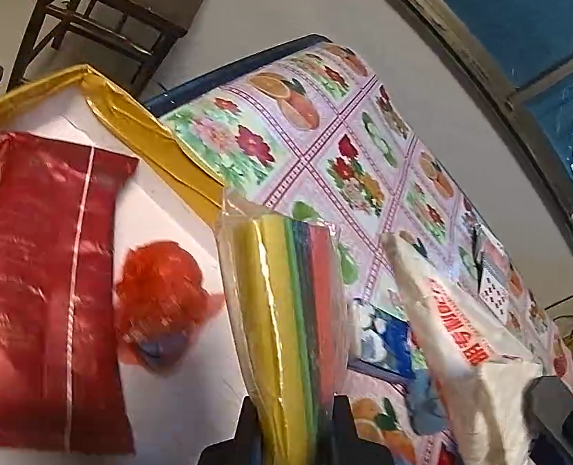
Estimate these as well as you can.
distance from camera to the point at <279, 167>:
14.6 inches
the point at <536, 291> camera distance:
58.6 inches
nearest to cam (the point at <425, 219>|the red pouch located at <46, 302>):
The red pouch located at <46, 302>
